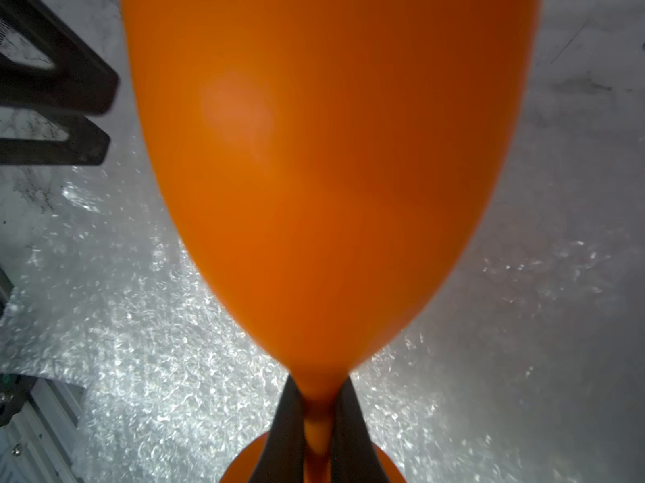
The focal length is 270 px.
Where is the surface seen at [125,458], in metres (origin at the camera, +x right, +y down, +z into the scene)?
(-0.167, 0.171, 0.230)

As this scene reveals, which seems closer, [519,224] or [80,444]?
[519,224]

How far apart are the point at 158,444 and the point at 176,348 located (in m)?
0.072

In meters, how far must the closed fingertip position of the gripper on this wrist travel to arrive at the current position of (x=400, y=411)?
0.104

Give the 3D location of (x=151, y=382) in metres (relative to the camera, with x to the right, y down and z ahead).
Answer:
(-0.143, 0.110, 0.227)

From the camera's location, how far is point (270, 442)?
0.215ft

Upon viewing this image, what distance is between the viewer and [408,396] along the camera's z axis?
17.2 centimetres

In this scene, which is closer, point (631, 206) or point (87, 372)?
point (631, 206)

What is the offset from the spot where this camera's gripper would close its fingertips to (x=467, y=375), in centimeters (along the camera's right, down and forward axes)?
(8.7, 2.6, 6.8)

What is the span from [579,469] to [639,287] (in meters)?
0.095

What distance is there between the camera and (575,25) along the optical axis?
0.558 feet

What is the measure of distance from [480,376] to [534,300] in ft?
0.170

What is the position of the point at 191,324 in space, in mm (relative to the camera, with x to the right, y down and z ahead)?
(-106, 62, 219)

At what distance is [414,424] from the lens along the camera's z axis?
170mm

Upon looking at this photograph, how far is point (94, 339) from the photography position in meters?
0.252

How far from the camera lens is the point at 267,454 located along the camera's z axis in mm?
62

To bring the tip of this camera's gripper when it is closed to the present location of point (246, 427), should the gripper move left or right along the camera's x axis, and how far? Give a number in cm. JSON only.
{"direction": "left", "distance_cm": 5.4}

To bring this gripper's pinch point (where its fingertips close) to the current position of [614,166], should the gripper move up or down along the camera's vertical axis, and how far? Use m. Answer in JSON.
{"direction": "up", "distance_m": 0.089}

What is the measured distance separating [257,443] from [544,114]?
22.6 centimetres

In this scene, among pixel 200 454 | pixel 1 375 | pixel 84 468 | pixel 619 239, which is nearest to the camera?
pixel 619 239

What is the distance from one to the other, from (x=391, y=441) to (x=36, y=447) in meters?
0.341

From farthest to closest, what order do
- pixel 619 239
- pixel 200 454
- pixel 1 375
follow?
pixel 1 375 → pixel 200 454 → pixel 619 239

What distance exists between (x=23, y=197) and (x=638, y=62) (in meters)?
0.569

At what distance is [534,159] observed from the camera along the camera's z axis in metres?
0.169

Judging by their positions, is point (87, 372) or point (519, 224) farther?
point (87, 372)

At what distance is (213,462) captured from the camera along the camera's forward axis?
0.203 m

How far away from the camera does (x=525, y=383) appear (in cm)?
15.6
